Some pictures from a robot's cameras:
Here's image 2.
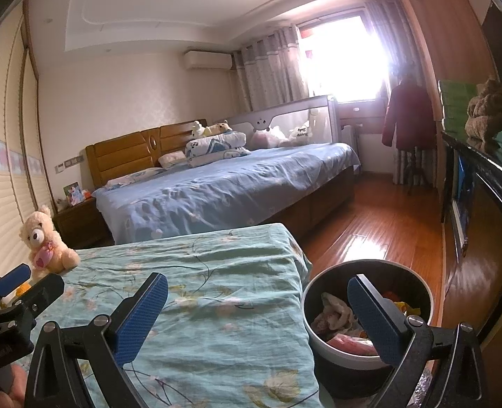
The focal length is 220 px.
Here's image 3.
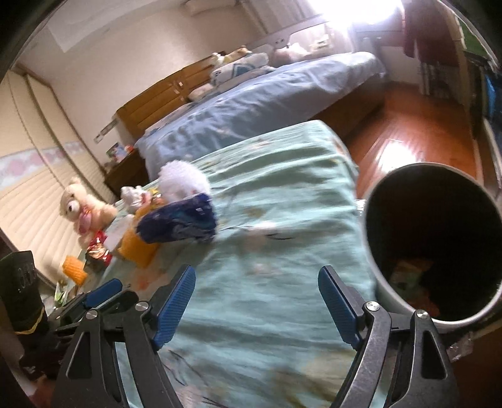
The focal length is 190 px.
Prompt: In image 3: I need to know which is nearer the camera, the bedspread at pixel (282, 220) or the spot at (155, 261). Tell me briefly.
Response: The bedspread at pixel (282, 220), by the look of it.

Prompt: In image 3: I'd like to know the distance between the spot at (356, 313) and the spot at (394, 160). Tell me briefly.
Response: It's about 1.072 m.

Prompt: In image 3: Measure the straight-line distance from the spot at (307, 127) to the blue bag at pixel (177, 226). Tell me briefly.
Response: Straight line: 0.271 m.

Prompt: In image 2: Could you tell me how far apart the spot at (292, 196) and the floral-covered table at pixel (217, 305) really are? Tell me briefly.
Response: I'd say 0.856 m.

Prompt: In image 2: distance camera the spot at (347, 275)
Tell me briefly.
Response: Close to 0.338 m.

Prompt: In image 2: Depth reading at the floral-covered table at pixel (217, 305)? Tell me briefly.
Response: Depth: 0.277 m.

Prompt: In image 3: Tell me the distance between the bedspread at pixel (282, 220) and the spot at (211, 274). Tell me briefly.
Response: Looks like 0.091 m.

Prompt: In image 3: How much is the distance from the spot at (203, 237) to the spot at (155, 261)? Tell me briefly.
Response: About 0.099 m.

